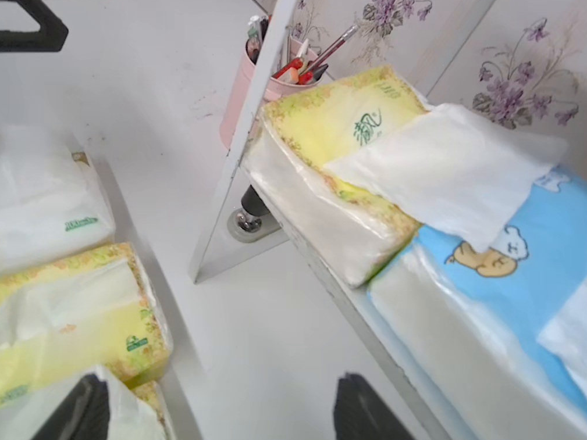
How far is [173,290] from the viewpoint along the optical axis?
1.150ft

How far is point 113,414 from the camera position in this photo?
0.233m

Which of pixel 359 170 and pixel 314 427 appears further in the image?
pixel 314 427

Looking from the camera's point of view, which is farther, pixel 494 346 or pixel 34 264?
pixel 34 264

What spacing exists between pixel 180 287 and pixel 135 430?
0.439 ft

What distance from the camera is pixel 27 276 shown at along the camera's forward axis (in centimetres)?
25.9

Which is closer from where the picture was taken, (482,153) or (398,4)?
(482,153)

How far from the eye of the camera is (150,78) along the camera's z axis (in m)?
0.498

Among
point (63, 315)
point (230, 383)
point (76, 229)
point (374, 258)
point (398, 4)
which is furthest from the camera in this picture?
point (398, 4)

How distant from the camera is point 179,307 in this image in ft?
1.129

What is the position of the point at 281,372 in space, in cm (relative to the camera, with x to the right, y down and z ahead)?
(-1.4, 11.9, 35.3)

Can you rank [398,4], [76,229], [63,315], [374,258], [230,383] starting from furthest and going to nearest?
[398,4] → [230,383] → [76,229] → [63,315] → [374,258]

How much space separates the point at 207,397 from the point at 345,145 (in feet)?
0.698

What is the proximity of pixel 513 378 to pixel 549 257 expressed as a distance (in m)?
0.055

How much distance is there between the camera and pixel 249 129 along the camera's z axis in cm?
22.3

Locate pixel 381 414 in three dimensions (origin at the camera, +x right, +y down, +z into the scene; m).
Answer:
(0.016, 0.036, 0.088)

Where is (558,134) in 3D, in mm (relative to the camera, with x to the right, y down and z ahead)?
(313, -102, 542)

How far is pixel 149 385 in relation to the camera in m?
0.263

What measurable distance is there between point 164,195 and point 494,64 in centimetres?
45.5

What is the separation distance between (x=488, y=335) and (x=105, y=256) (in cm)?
25.2

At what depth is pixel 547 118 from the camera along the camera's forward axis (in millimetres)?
542

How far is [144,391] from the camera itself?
258 mm

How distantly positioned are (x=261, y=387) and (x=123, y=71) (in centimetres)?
40.3
